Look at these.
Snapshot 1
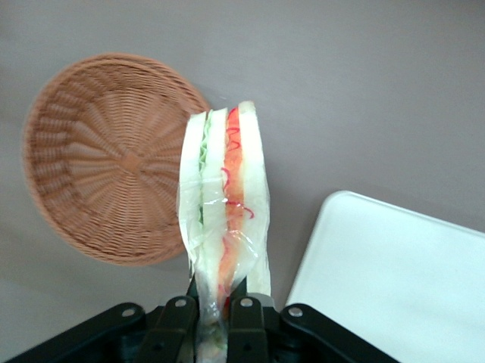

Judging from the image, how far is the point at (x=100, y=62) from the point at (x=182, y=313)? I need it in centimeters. 37.8
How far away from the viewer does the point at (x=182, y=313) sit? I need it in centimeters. 11.1
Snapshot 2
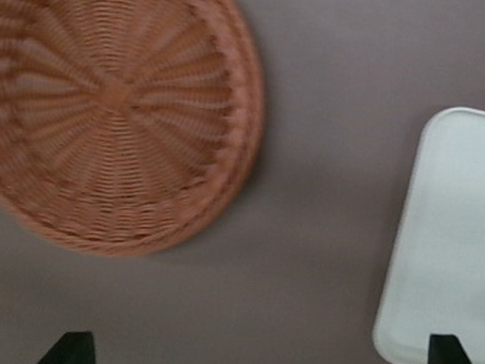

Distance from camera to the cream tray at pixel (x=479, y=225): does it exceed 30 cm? Yes.
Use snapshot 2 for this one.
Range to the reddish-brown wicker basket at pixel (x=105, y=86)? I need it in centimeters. 55.6
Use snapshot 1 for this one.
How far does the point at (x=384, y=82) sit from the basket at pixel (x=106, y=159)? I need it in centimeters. 42.3
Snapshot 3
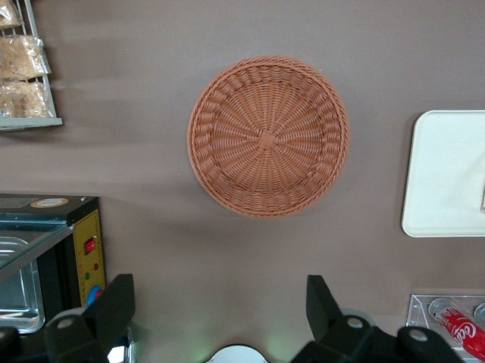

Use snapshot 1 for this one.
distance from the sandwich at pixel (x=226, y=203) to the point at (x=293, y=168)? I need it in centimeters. 30.8
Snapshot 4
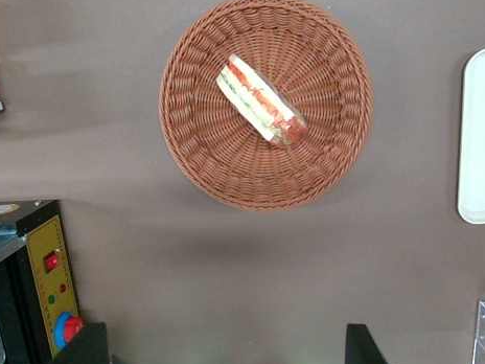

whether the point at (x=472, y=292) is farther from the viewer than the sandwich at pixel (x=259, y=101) Yes.
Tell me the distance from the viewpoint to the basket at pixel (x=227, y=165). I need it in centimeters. 62.7
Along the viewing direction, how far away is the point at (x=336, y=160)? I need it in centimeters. 58.9
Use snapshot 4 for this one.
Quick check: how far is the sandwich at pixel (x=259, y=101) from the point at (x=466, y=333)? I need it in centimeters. 55.2
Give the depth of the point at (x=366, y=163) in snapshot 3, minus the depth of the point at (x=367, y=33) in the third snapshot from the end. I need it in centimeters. 9.2
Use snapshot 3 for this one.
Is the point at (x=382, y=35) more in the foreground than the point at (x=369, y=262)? Yes.
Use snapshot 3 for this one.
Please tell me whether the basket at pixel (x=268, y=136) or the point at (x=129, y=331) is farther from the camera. point at (x=129, y=331)
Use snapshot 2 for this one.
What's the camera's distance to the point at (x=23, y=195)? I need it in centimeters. 56.7
